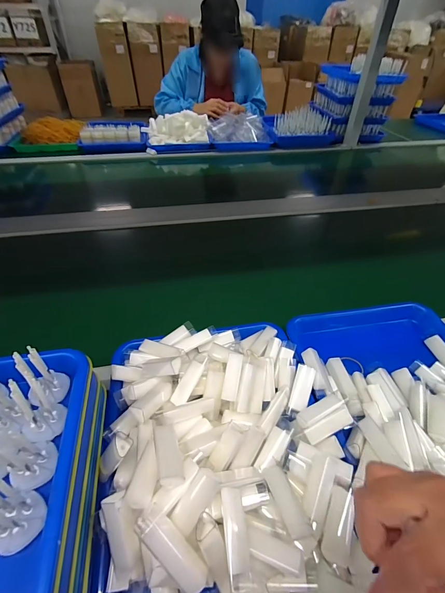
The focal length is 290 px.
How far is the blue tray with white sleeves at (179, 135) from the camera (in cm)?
112.6
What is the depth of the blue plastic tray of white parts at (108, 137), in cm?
110.9
